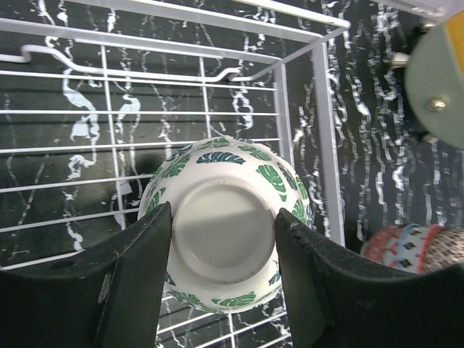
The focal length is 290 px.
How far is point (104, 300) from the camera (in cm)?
6.7
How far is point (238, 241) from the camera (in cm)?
14.6
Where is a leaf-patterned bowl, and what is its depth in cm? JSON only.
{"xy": [226, 186], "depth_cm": 14.4}
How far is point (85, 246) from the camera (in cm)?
25.0
